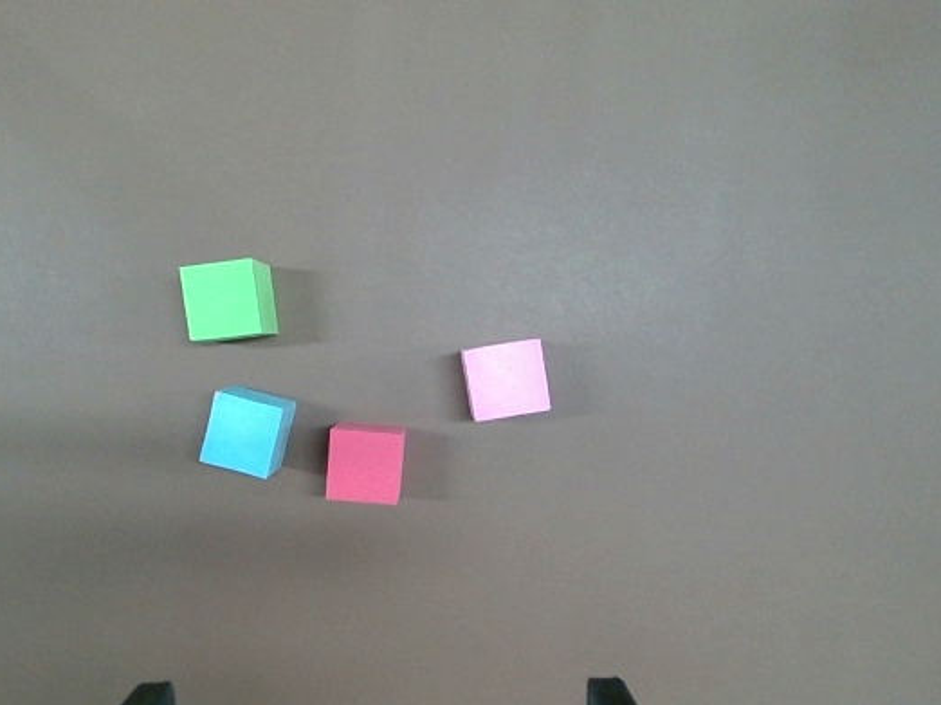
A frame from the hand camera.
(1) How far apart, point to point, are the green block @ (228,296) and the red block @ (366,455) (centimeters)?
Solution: 16.9 centimetres
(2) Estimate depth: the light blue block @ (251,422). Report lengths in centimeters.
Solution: 57.3 centimetres
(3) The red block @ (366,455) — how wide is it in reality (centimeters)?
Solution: 6.1 centimetres
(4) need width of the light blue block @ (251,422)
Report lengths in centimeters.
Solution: 6.4 centimetres
